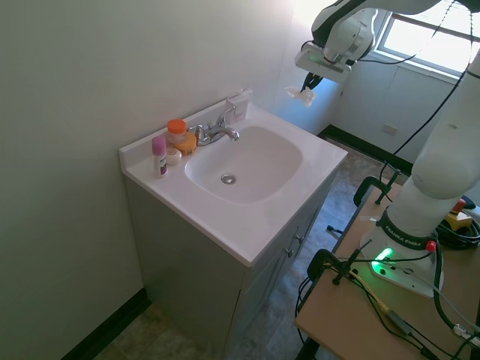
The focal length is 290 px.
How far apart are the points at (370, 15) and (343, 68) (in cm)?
19.1
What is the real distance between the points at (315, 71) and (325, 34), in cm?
21.4
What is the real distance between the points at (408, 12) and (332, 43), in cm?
20.5
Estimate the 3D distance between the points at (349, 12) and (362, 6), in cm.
3.7
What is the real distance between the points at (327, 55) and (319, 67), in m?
0.056
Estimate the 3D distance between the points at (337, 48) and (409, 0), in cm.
22.8
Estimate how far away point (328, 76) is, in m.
1.027
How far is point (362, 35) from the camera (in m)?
0.807
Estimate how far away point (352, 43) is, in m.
0.813
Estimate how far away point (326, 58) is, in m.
0.952
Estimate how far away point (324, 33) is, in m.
0.798
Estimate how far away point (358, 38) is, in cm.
80.8
